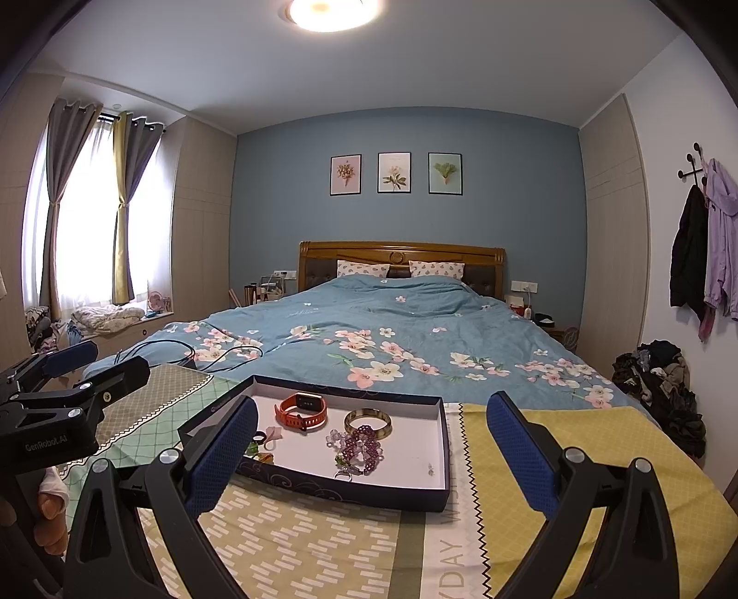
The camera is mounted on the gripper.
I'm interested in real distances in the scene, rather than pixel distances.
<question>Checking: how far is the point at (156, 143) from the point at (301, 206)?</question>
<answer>1702 mm</answer>
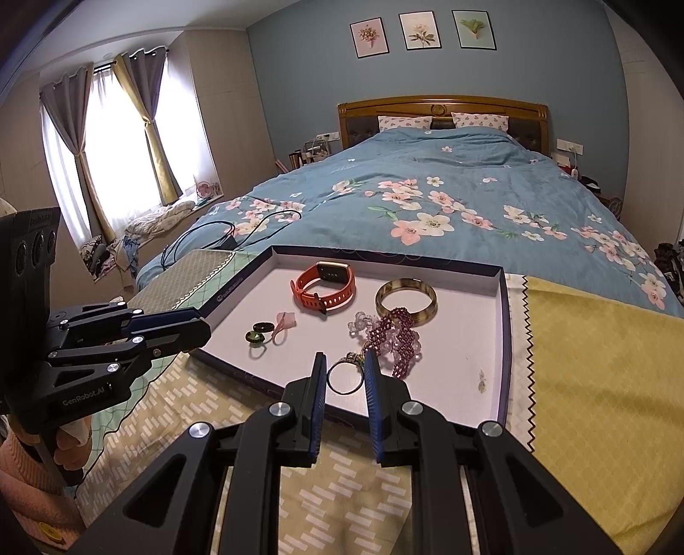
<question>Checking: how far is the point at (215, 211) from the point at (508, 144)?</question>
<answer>1751 mm</answer>
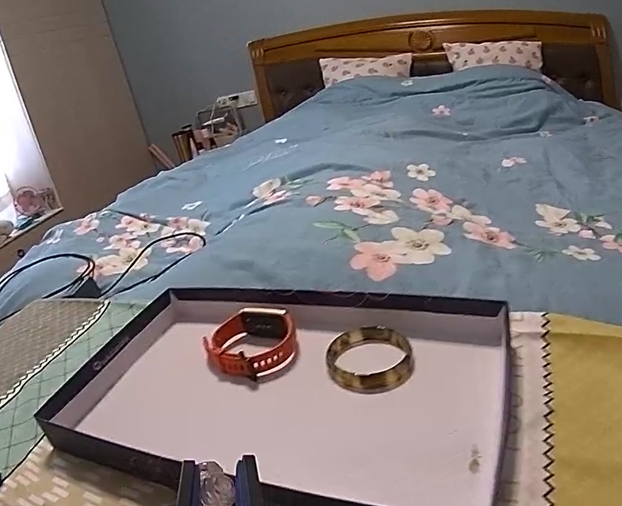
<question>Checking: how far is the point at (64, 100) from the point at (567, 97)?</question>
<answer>2510 mm</answer>
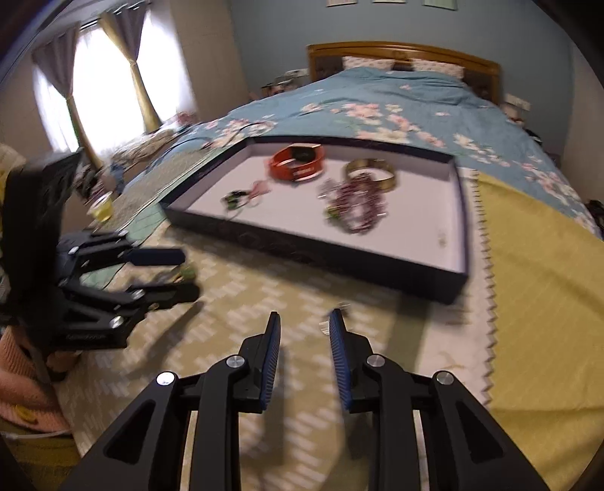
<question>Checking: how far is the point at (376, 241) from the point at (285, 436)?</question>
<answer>150 mm</answer>
